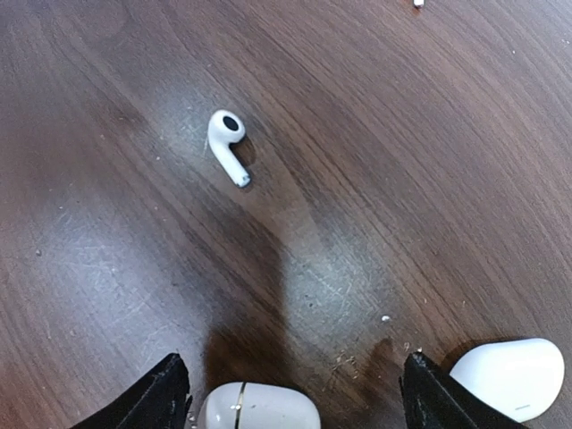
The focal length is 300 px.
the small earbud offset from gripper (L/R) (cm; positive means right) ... -2.6
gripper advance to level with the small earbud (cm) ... 5.2
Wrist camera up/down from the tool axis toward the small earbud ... up
